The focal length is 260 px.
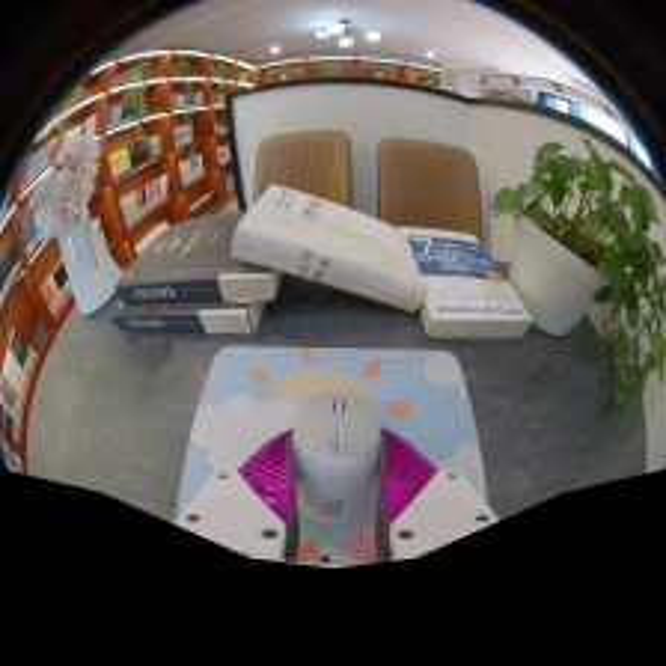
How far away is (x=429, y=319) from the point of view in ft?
0.846

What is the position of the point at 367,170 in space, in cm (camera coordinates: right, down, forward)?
(15.6, -75.1, 103.9)

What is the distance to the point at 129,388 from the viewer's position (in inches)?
9.01

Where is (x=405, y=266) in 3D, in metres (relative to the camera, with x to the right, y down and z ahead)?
(0.084, -0.076, 0.287)

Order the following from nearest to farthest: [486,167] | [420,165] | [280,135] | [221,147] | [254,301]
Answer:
[254,301]
[420,165]
[486,167]
[280,135]
[221,147]

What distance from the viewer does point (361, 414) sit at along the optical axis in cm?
14.1

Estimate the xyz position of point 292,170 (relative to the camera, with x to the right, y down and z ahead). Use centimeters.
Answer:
(-17.2, -67.9, 93.6)

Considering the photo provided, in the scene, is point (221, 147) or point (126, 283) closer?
point (126, 283)

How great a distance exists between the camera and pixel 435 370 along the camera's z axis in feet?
0.788

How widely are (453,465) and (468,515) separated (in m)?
0.133

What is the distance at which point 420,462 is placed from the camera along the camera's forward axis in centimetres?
10.8

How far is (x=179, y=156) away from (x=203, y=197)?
26.11 inches

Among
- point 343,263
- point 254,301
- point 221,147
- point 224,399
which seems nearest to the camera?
point 224,399

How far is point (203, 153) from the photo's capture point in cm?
213.3

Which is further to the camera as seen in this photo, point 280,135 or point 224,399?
point 280,135

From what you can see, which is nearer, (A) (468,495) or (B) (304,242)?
(A) (468,495)

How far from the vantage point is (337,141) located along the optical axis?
85.2 centimetres

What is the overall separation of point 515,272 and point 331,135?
3.117 ft

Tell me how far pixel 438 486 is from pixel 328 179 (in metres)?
1.125

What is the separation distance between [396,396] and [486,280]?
199mm

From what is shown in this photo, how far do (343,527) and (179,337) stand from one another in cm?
27.1

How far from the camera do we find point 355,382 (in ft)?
0.773

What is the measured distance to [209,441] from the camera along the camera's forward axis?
0.195 m
